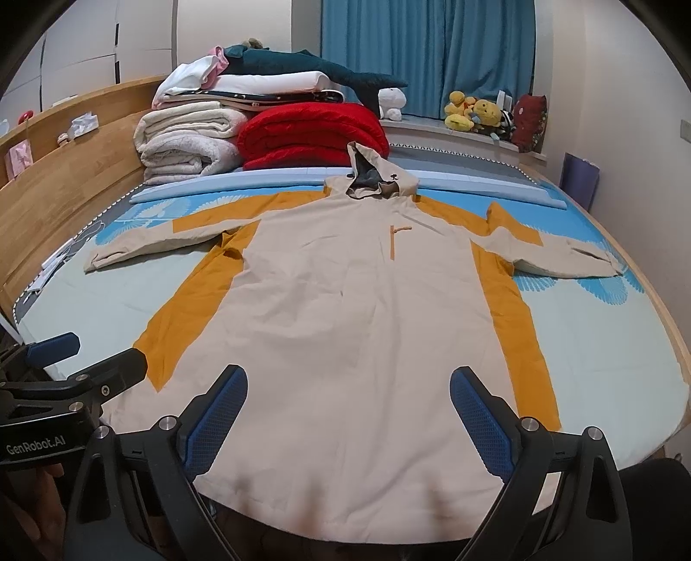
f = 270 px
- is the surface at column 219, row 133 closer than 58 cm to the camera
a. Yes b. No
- b. No
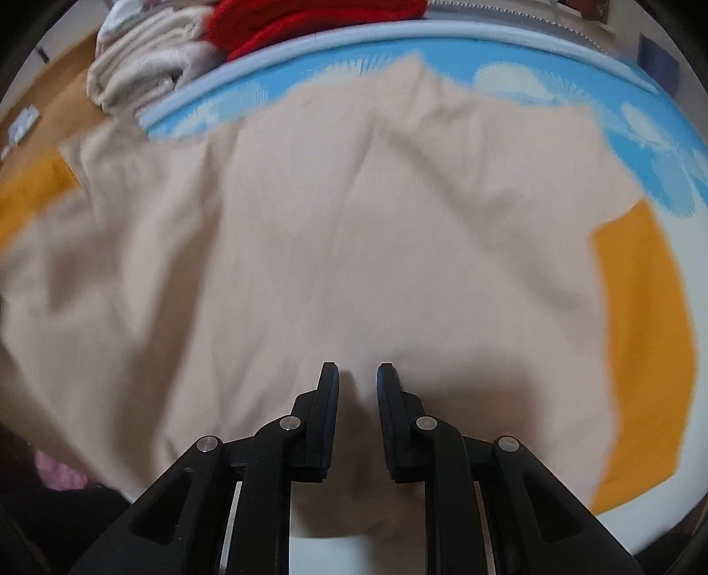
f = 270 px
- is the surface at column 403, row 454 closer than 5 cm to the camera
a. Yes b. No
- b. No
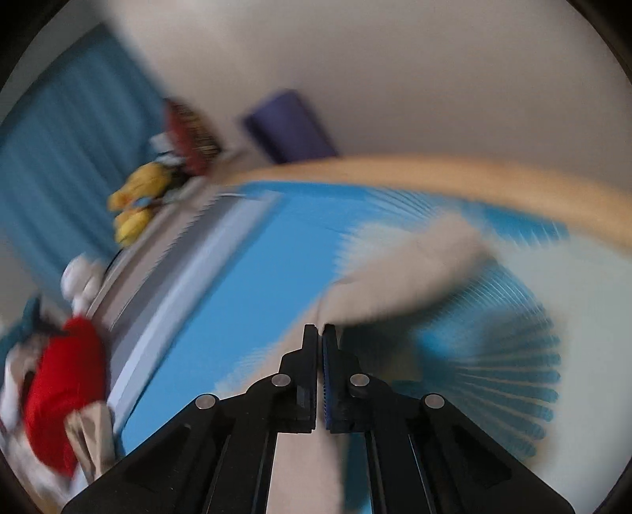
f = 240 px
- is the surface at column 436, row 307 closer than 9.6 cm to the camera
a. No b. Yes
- a. No
